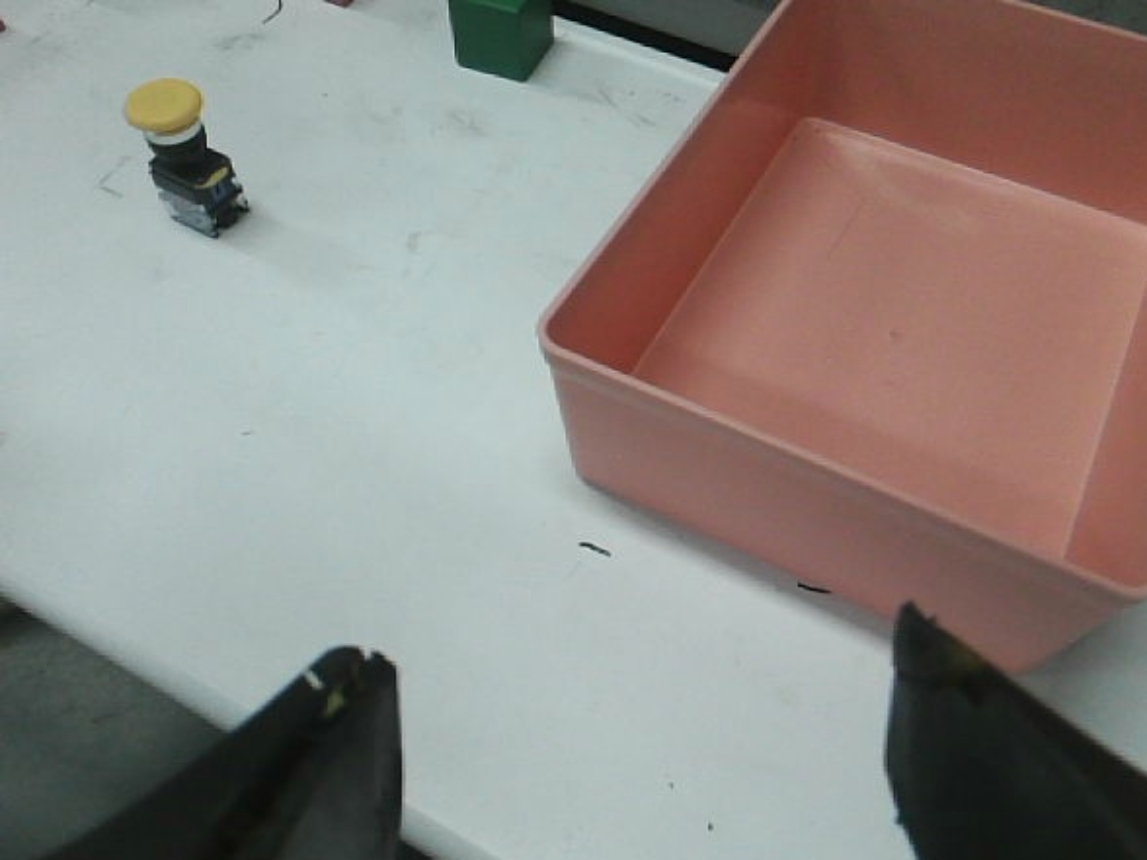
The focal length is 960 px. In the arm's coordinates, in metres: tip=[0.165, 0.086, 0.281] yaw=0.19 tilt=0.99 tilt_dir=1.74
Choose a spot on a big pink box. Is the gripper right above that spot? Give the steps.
Big pink box: at (859, 332)
Going straight down, the gripper lands: below the image
Gap right in the image ≈ 0.124 m
Gap up in the image ≈ 0.298 m
Image right, in the arm's axes = (cos(yaw), sin(yaw)) = (cos(0.19), sin(0.19)) = (0.982, 0.189)
Image up, in the arm's axes = (-sin(yaw), cos(yaw)) = (-0.189, 0.982)
Move = gap right * image right + gap up * image up = 0.124 * (0.982, 0.189) + 0.298 * (-0.189, 0.982) = (0.065, 0.316) m
New position = tip + move = (0.165, 0.086) + (0.065, 0.316) = (0.230, 0.402) m
Length of the move = sqrt(0.065^2 + 0.316^2) = 0.323 m
Lined up (within 0.02 m)? 0.323 >= 0.02, so no
